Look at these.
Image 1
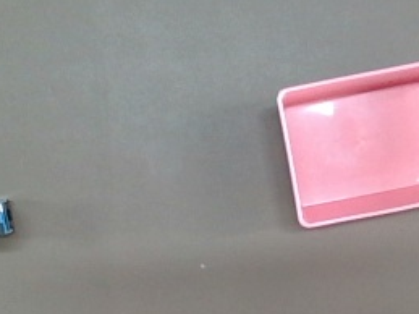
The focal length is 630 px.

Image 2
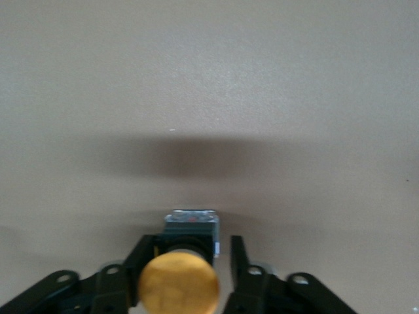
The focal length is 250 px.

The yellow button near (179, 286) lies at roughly 11.3cm from the camera.
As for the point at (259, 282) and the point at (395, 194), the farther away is the point at (395, 194).
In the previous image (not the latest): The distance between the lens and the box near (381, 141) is 55.1cm.
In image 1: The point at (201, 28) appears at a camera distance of 55.5cm.
